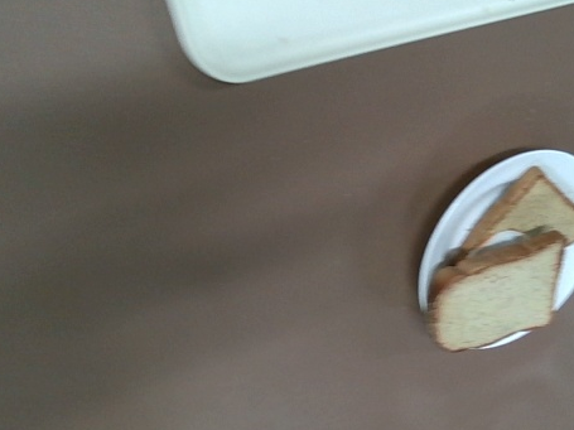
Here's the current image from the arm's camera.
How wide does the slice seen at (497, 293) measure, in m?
Somewhere near 0.14 m.
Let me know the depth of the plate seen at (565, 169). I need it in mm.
472 mm from the camera.
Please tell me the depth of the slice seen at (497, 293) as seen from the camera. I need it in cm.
47 cm.
